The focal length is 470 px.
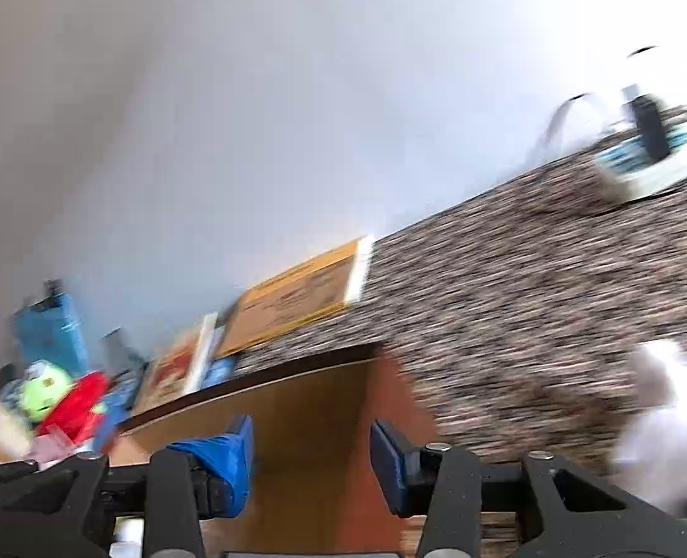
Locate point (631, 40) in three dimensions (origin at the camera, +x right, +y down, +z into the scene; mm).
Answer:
(420, -352, 520)

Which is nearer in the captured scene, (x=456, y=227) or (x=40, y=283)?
(x=456, y=227)

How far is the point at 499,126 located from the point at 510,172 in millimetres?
73

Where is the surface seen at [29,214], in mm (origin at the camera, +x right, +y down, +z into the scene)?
(-668, -152, 834)

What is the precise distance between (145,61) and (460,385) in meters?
0.66

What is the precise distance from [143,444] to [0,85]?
776 mm

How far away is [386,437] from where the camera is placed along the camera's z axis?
0.12 metres

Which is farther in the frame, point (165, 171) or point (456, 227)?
point (165, 171)

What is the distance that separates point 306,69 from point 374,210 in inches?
9.60

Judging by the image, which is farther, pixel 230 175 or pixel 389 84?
pixel 230 175

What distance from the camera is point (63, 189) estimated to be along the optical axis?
0.79 metres

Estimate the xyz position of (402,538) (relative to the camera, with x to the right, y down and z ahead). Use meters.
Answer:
(0.035, 0.143, 0.230)

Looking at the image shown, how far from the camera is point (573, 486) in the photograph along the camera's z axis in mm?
77

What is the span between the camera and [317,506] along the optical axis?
35.3cm

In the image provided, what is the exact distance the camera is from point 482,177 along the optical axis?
0.68 m

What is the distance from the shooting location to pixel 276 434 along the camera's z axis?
1.296ft

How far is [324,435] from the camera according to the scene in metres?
0.38

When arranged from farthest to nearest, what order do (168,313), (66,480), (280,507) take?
(168,313), (280,507), (66,480)

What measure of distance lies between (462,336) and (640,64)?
0.50 m

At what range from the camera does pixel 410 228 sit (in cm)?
72.3

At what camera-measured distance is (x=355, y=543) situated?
7.56 inches

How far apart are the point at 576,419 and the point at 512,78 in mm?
491

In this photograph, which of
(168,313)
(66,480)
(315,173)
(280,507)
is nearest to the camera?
(66,480)
